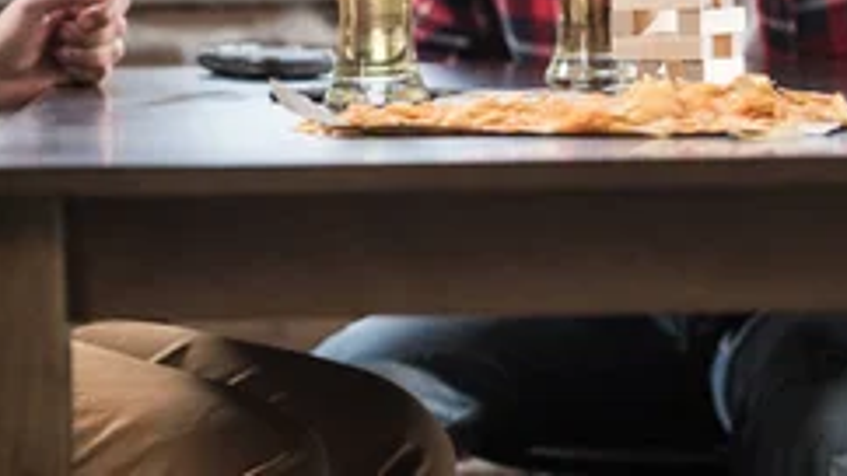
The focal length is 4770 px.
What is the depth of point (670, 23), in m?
2.741
